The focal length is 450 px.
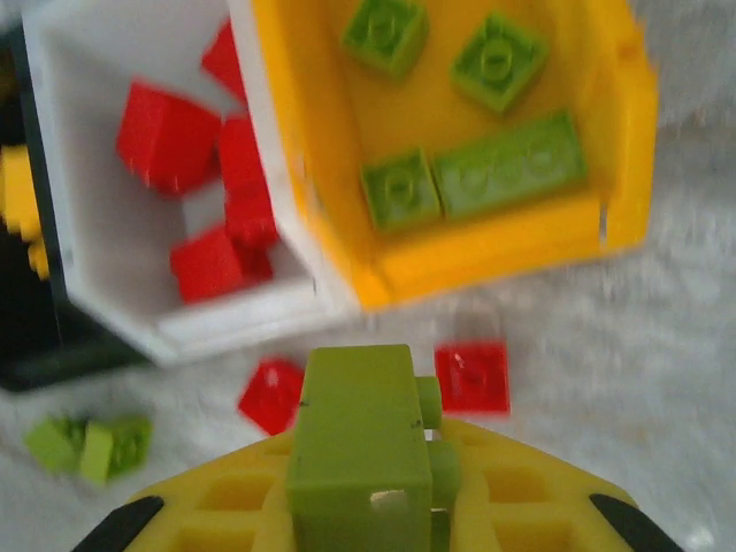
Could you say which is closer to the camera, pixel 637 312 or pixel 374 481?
pixel 374 481

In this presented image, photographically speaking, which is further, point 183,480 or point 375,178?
point 375,178

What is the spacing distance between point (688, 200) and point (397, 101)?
0.471 feet

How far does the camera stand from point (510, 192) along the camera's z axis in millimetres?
206

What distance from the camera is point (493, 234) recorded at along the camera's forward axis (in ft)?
0.586

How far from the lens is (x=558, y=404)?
0.210m

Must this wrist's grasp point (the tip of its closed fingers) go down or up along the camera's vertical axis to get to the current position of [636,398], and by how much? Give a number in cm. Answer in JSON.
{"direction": "down", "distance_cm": 1.9}

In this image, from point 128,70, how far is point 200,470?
0.260m

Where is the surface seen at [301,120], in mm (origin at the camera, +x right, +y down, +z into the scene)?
(-25, -59, 168)

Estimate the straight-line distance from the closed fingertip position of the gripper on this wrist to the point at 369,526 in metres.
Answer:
0.028

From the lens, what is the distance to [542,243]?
0.587ft

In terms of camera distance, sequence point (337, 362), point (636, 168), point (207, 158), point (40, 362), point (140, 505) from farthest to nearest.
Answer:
1. point (40, 362)
2. point (207, 158)
3. point (636, 168)
4. point (337, 362)
5. point (140, 505)

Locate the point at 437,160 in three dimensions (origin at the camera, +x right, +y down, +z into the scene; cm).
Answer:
(3.3, -5.6, 21.5)

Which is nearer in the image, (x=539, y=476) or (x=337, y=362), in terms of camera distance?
(x=539, y=476)

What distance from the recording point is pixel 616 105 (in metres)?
0.140

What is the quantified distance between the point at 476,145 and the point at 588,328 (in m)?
0.100

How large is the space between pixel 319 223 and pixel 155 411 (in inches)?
7.71

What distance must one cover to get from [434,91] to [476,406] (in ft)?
0.511

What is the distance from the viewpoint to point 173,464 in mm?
279

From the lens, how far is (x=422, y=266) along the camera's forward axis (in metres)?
0.190

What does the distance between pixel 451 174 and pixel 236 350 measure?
0.159 meters

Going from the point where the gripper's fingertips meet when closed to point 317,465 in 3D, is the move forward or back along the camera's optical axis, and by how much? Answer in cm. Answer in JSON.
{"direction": "back", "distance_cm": 2.8}

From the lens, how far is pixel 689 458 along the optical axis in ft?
0.633

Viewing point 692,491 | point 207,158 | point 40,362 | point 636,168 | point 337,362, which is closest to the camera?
point 337,362

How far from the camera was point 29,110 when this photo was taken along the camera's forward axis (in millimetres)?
214

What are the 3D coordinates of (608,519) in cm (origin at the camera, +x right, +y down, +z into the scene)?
(3.0, 3.1, 5.6)

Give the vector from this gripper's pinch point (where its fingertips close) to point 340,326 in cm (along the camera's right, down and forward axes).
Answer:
(-1.7, -0.8, 15.2)
